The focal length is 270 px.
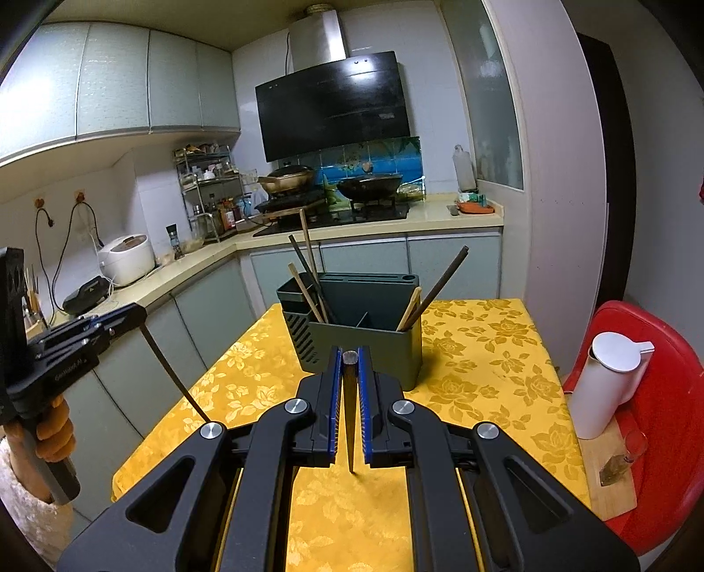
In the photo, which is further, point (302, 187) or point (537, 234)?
point (302, 187)

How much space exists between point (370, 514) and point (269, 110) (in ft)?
5.734

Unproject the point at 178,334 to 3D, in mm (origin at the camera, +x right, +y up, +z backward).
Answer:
(-654, -173, -877)

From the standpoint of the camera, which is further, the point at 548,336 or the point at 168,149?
the point at 168,149

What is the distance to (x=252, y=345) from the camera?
1.914ft

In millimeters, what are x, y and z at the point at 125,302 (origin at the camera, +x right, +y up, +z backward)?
(-803, -47, -722)

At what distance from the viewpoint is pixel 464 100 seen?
1136 millimetres

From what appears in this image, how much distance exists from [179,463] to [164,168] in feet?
5.331

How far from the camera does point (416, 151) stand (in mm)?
1354

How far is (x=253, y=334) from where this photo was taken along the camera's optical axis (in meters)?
0.626

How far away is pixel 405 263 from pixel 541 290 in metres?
0.543

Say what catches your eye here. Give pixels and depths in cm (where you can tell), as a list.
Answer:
- dark chopstick [350, 423]
- green utensil holder [394, 355]: 36.8 cm

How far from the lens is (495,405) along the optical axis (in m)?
0.322

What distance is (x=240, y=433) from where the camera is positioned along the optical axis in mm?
63

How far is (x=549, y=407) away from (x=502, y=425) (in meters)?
0.084

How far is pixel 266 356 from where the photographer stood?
53.6cm

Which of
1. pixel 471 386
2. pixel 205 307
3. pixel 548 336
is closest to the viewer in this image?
pixel 471 386

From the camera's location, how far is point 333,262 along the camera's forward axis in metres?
1.147
